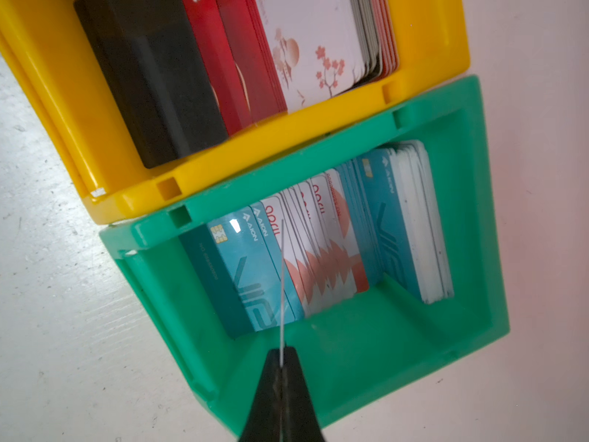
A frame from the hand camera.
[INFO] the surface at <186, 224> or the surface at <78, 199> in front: The surface at <186, 224>.
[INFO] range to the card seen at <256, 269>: 17 cm.
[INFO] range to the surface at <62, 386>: 17 cm.
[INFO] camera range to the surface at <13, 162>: 14 cm.
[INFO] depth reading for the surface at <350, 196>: 17 cm.
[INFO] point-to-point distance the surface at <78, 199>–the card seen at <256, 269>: 12 cm.
